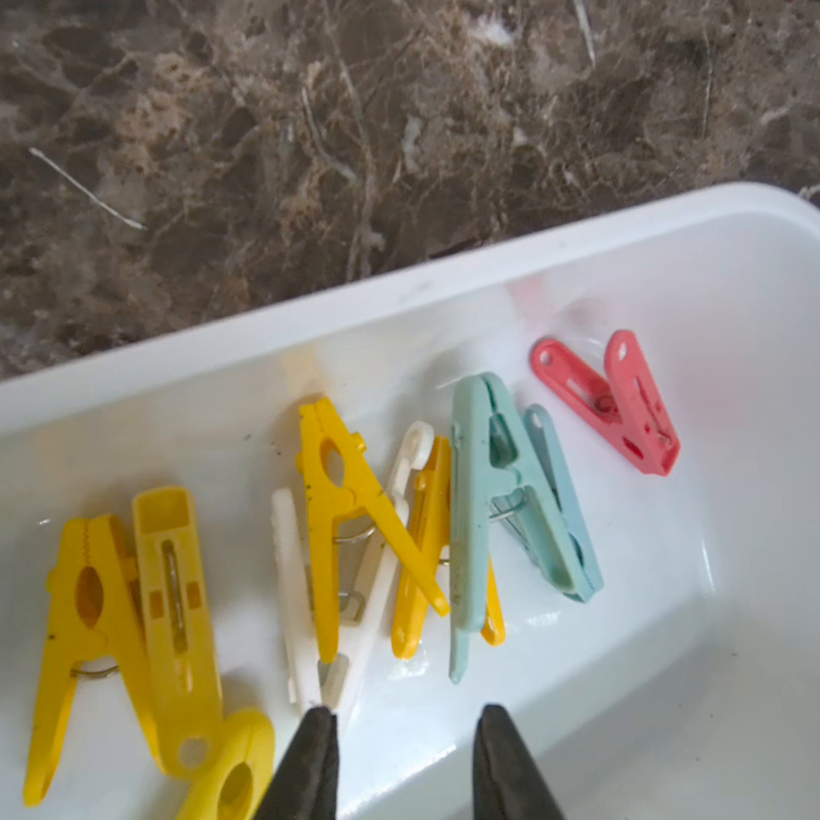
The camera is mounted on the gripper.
### If this photo were rotated 90 degrees clockwise, would the yellow clothespin at <93, 628> end up nearer the bottom or top? Format: JSON
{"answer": "top"}

### Which half of the photo could you skip when looking for the part of the white storage box at <743, 708>, right or left? Format: JSON
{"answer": "left"}

### Suppose someone exchanges the positions of the yellow clothespin at <93, 628> and the white clothespin at <361, 612>; where would the white clothespin at <361, 612> sit relative to the yellow clothespin at <93, 628> in the photo, left or right? Format: JSON
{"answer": "left"}

